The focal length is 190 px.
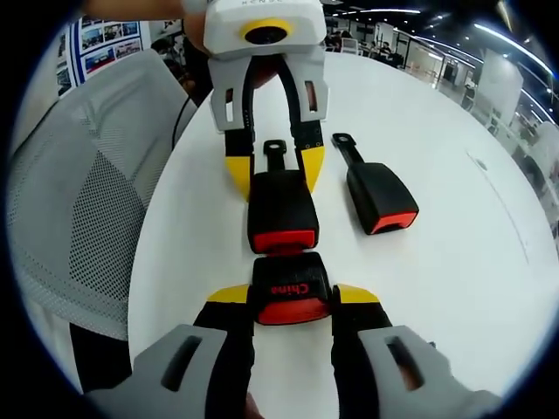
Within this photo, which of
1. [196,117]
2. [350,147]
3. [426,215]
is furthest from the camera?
[196,117]

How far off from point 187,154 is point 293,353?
277mm

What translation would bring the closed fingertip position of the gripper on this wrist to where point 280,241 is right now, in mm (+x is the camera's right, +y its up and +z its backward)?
(-7, 38, -10)

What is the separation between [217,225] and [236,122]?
3.83 inches

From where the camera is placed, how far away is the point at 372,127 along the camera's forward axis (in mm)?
271

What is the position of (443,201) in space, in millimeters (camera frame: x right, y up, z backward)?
(223, 10, -189)

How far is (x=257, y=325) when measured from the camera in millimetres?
117

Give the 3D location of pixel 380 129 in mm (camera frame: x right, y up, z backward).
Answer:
(165, 137, -268)

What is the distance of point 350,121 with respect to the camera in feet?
0.92

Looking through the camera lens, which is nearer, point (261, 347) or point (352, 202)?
point (261, 347)

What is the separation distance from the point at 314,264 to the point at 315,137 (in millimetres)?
101

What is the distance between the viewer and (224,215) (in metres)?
0.18

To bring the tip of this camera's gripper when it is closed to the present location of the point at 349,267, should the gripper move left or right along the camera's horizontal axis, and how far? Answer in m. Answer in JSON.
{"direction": "right", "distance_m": 0.051}

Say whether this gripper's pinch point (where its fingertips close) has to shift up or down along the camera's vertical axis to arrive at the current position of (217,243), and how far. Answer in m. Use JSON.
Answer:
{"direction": "up", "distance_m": 0.030}

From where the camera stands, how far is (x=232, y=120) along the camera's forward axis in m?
0.13

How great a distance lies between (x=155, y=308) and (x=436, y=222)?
313 millimetres

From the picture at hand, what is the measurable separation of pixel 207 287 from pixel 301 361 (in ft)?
0.31

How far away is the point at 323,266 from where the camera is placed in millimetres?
118

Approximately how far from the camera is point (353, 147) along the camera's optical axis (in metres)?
0.23

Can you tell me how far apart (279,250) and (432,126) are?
46.1 centimetres

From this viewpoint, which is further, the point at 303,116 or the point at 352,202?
the point at 352,202

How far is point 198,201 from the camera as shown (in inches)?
7.43

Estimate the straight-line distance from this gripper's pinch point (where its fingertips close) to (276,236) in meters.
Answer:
0.04

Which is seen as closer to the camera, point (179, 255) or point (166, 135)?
point (179, 255)

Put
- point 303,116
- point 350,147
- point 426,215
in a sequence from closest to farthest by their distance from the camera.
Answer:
point 303,116, point 426,215, point 350,147

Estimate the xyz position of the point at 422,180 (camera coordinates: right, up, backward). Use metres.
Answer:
(0.193, 0.040, -0.206)

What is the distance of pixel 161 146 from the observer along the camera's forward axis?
0.824ft
